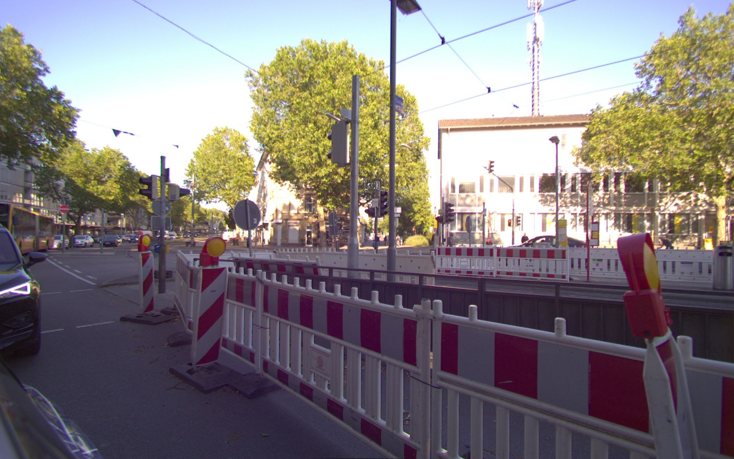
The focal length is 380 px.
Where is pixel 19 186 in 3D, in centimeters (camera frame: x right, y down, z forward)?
(-5500, -646, 6144)

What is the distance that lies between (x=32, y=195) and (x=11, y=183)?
722 cm

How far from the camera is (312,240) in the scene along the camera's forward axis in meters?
53.3

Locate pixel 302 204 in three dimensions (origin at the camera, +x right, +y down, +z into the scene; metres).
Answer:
(-8.27, -3.29, 53.82)

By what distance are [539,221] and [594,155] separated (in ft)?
35.2

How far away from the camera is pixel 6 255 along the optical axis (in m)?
5.06

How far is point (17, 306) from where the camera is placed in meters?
4.16

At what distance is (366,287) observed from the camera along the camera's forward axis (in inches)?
443

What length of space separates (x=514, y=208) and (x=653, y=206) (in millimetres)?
12054

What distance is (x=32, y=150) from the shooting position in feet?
117

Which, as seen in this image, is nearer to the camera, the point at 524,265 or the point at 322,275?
the point at 322,275

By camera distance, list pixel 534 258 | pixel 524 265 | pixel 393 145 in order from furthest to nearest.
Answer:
1. pixel 524 265
2. pixel 534 258
3. pixel 393 145

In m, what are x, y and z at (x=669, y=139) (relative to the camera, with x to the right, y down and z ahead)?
(23.53, -6.60, 29.11)

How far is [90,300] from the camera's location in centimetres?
857

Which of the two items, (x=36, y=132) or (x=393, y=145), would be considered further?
(x=36, y=132)

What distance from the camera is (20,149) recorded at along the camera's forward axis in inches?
1576

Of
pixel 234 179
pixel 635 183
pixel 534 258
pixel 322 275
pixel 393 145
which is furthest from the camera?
pixel 234 179

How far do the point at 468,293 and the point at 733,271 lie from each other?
6698 millimetres

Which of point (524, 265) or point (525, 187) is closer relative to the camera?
point (524, 265)

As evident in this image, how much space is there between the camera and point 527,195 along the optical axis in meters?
37.0

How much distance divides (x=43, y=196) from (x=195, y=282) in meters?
73.7

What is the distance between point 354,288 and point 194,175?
55.9m

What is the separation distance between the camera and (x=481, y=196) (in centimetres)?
3783
